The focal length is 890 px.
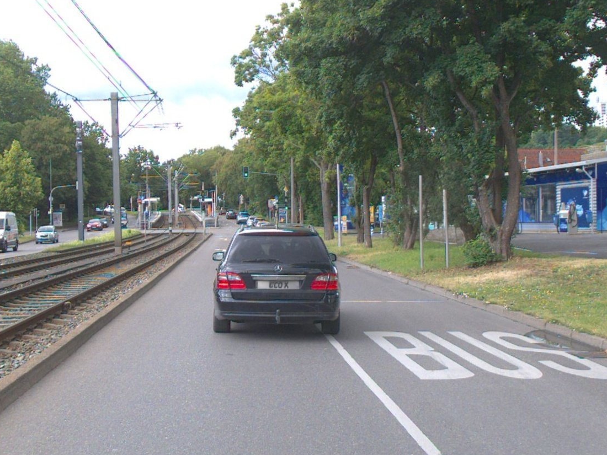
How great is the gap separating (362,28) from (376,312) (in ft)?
26.2

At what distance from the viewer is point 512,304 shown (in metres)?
15.7

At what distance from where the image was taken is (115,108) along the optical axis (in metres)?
42.5

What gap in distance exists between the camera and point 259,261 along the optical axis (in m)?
11.5

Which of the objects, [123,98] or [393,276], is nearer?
[393,276]

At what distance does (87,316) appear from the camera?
13.8 meters

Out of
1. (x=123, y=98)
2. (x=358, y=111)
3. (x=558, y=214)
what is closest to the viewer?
(x=358, y=111)

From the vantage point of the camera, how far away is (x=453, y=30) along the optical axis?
74.4 feet

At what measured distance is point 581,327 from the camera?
1241cm

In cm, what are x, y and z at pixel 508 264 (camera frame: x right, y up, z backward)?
(512, -87, -2267)

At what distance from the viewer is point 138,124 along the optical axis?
4340 centimetres

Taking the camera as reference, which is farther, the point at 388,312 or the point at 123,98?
the point at 123,98

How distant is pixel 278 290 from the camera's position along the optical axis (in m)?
11.5

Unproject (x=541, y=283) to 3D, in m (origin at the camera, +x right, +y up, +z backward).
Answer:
(4.85, -1.09, -18.55)

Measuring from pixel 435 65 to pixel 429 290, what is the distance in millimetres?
6172

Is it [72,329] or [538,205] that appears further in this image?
[538,205]

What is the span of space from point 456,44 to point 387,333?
14.3 meters

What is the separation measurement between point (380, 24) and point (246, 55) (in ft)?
112

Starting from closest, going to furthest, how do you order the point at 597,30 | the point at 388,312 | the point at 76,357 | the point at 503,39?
the point at 76,357 → the point at 388,312 → the point at 503,39 → the point at 597,30

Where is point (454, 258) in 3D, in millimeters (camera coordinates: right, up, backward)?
(4482, -891, -26851)

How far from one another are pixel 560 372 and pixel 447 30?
572 inches

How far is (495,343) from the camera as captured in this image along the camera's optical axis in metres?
12.0

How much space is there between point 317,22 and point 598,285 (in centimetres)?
1060
